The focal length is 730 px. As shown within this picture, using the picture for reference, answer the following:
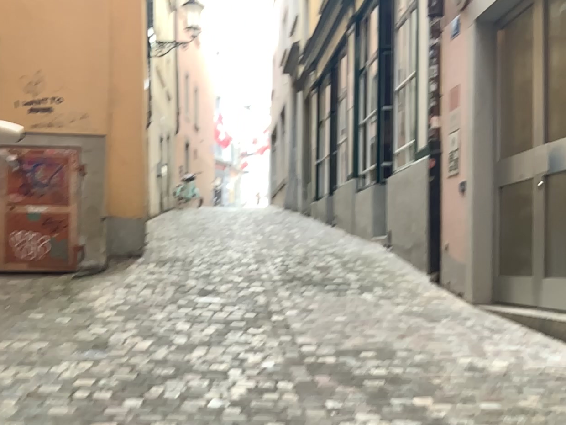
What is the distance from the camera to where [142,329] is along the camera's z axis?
440cm

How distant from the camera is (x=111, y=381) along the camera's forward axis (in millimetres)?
3273

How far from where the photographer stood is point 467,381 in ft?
11.3

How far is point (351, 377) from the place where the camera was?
350cm

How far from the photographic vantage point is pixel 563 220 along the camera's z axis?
4546 mm

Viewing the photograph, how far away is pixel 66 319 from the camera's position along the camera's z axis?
461cm

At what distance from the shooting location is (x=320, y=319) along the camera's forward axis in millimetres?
4794

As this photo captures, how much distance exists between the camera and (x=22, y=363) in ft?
11.4

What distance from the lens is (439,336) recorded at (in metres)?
4.44
